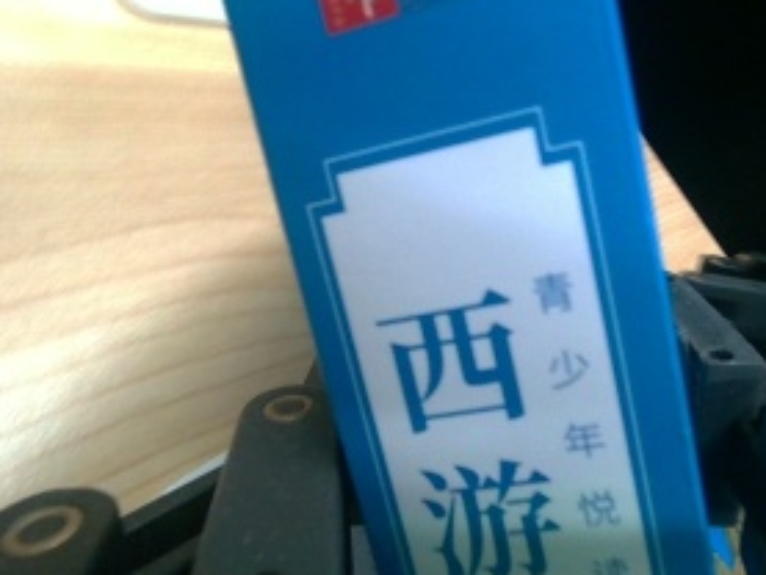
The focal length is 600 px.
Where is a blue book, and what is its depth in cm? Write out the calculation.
Position in the image: (430, 53)
Endpoints: (307, 303), (656, 240)
Span in the image = √((656 − 307)² + (303 − 240)²) = 355 px
True span ≈ 3.4 cm
Distance = focal length × true span ÷ span in the image = 600 × 3.4 ÷ 355 = 5.7 cm
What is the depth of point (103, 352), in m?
0.14
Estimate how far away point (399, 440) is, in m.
0.06
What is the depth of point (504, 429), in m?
0.06
